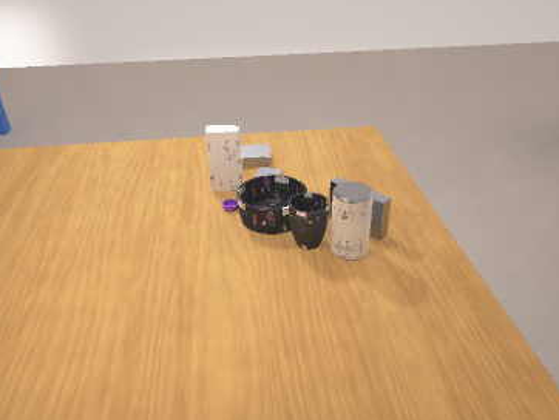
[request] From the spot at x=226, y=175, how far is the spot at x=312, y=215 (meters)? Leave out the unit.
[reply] 0.29
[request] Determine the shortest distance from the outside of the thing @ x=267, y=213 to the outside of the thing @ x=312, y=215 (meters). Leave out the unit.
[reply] 0.01
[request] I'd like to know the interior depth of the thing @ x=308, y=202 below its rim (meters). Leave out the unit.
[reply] 0.08
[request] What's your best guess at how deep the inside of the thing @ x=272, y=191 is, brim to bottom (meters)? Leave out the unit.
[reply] 0.05
